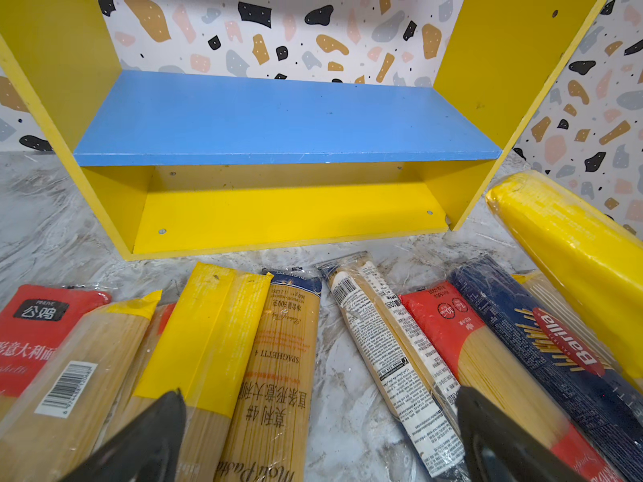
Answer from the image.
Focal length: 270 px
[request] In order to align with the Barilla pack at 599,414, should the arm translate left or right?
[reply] For the Barilla pack at 599,414, it's right.
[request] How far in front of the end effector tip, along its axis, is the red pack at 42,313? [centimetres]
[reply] Approx. 15.7 cm.
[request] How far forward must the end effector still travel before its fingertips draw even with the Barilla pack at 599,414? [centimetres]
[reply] Something like 11.1 cm.
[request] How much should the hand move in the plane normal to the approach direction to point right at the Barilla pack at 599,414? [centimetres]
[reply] Go 28.3 cm right and 17.0 cm down.
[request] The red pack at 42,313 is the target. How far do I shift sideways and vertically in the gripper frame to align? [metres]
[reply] It's 0.276 m left and 0.082 m down.
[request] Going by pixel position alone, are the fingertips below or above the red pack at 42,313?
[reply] The fingertips appear below the red pack at 42,313 in the frame.
